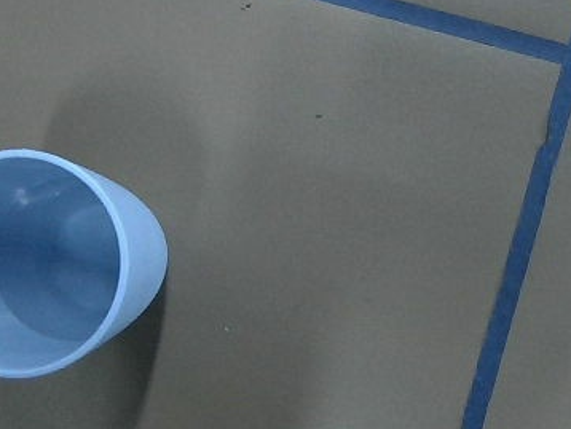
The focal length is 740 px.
Operator: Are the camera and the spot at (x=63, y=228) less than 70 cm apart?
1. Yes
2. No
Robot: 1
Operator: In the actual world, the spot at (x=381, y=233) is how far from the spot at (x=63, y=228)?
1. 27.3 cm
2. 15.0 cm
3. 49.6 cm
Robot: 2
Operator: Estimate the distance from the camera to the spot at (x=420, y=302).
1. 34.8 cm
2. 62.5 cm
Robot: 1
Operator: Work out how far the spot at (x=354, y=377) is from the camera's viewpoint.
1. 35.0 cm
2. 156.8 cm
3. 74.0 cm
4. 331.9 cm
Robot: 1
Operator: How far from the camera would you say the spot at (x=381, y=233) is?
1. 7.4 cm
2. 76.0 cm
3. 16.1 cm
4. 35.0 cm
Robot: 4
Operator: Estimate depth: the spot at (x=59, y=270).
1. 58.4 cm
2. 35.1 cm
Robot: 2
Operator: What's the depth of the spot at (x=217, y=240) in this frame?
1. 20.5 cm
2. 35.7 cm
3. 11.8 cm
Robot: 2
Operator: What's the depth to the spot at (x=257, y=203)?
1. 71.0 cm
2. 141.8 cm
3. 35.5 cm
4. 17.8 cm
Robot: 3
